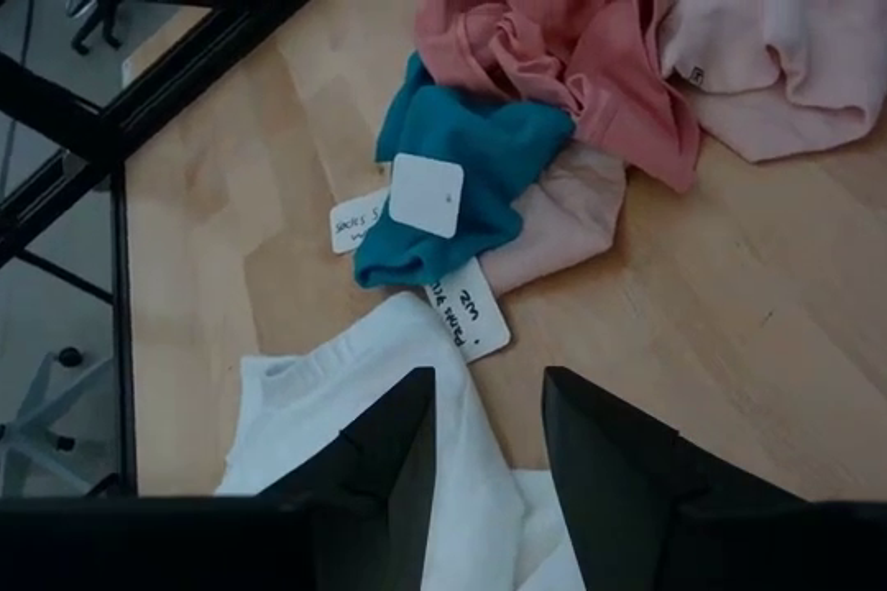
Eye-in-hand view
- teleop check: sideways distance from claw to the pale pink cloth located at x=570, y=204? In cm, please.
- The off-center distance of the pale pink cloth located at x=570, y=204 from the gripper centerline is 5.5 cm right.
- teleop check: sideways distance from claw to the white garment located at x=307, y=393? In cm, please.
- The off-center distance of the white garment located at x=307, y=393 from the gripper centerline is 8.0 cm left.
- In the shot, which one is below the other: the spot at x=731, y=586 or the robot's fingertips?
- In the shot, the spot at x=731, y=586 is below the robot's fingertips.
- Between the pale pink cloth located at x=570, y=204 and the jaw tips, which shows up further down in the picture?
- The jaw tips are further down in the picture.
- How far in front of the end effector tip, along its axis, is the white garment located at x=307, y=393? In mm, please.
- The forward distance from the fingertips along the tool axis to the white garment located at x=307, y=393 is 150 mm.
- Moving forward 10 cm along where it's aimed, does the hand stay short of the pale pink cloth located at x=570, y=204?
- Yes.
